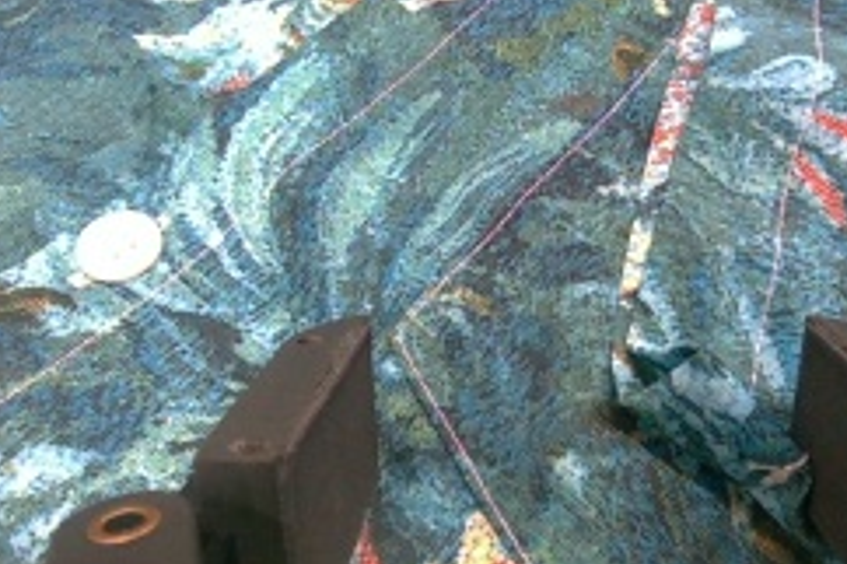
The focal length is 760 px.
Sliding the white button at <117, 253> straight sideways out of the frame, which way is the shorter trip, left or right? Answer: Left.
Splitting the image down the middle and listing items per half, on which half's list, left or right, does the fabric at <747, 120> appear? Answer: Right.
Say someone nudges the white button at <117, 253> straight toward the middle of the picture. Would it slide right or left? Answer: Right.
